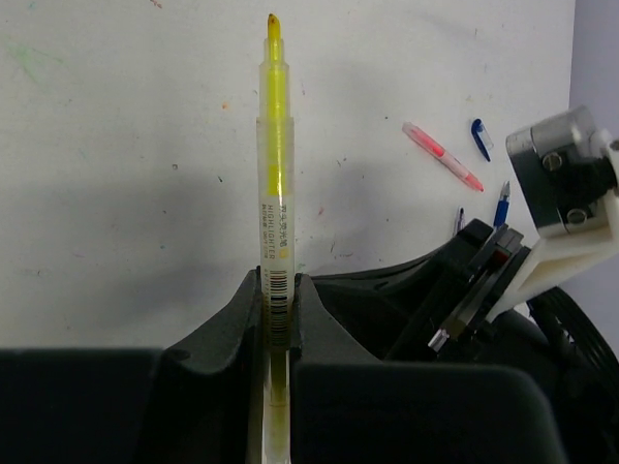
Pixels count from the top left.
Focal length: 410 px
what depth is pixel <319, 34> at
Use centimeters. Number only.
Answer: 25
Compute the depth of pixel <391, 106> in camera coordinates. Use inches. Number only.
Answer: 12
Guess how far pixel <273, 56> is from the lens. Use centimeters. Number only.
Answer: 10
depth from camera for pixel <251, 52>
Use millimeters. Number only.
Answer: 222
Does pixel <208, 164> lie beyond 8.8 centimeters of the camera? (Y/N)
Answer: Y.
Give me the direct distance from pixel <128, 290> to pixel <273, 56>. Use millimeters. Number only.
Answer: 136
